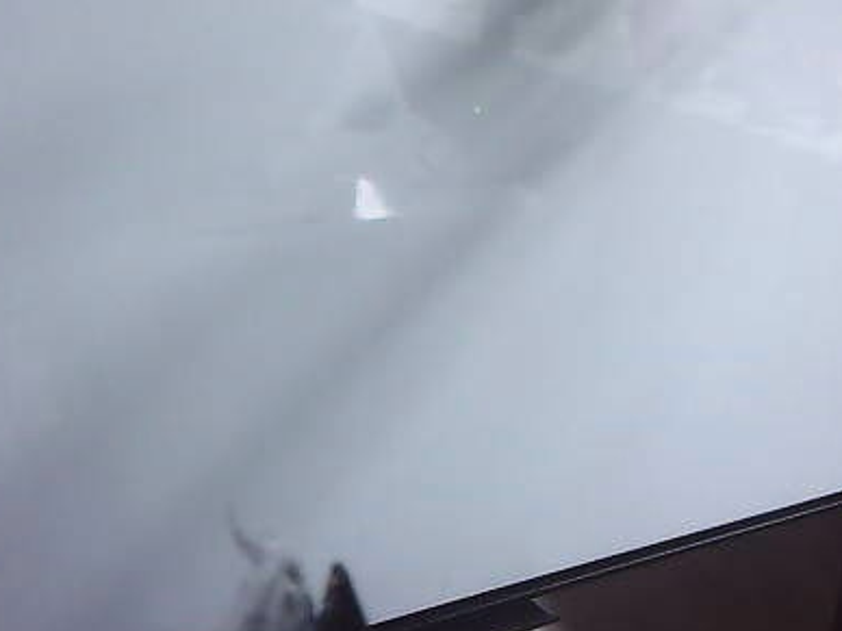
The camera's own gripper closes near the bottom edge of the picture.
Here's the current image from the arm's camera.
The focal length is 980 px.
The lateral move that lines the hand up with the blank whiteboard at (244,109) is 73 mm to the left.
The blank whiteboard lies at roughly 481 mm from the camera.
